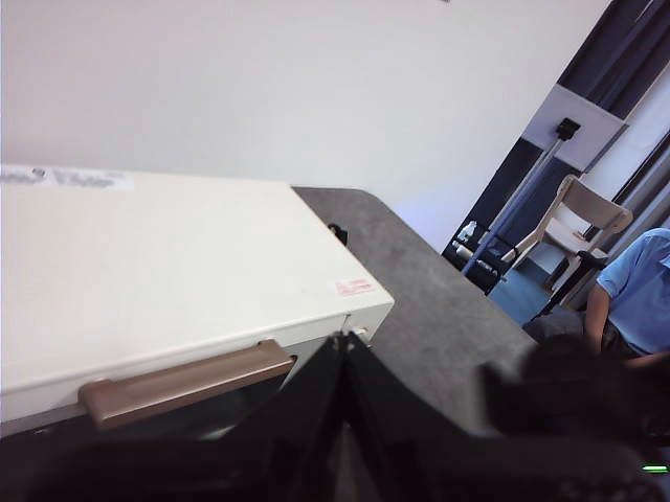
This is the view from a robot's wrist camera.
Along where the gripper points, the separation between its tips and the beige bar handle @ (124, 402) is 105 millimeters.
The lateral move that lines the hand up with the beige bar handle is 117 millimeters to the left.
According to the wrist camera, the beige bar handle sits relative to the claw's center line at 93 millimeters down.
